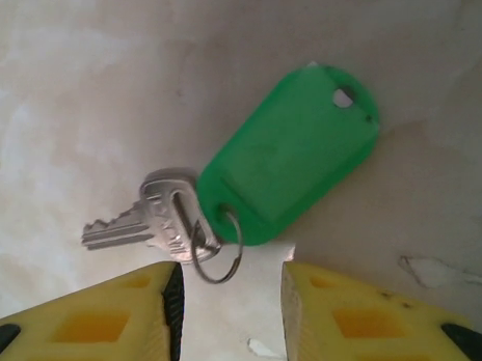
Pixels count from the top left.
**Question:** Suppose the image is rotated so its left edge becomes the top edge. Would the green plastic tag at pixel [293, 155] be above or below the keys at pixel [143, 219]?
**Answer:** below

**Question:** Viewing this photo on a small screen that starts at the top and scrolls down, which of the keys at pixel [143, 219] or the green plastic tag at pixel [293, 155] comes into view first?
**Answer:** the green plastic tag

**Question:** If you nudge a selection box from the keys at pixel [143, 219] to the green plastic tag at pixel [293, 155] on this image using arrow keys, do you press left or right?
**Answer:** right

